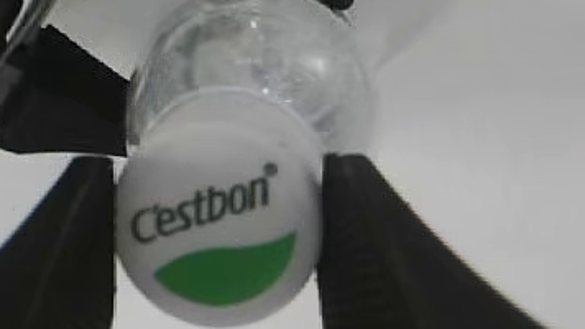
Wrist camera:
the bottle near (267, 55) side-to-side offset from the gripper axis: 1 centimetre to the right
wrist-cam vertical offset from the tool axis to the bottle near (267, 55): 1 centimetre up
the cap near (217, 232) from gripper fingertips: 1 centimetre
